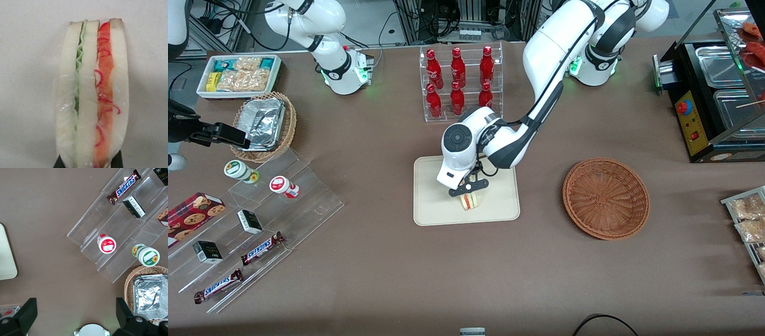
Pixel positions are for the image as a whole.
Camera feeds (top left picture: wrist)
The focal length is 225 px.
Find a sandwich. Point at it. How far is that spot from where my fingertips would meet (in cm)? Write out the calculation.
Where the fingertips would meet: at (92, 161), depth ≈ 16.3 cm
Sandwich: at (92, 104), depth ≈ 13.7 cm
Ahead = object depth - fingertip depth = 13.7 - 16.3 = -2.6 cm
Right of the fingertips ≈ 0.2 cm
Down from the fingertips ≈ -4.3 cm
Total distance = sqrt(ahead^2 + right^2 + down^2) = sqrt((-2.6)^2 + 0.2^2 + (-4.3)^2) = 5.0 cm
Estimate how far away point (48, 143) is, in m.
0.23
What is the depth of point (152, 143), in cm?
22.7
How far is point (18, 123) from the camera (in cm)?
22.3
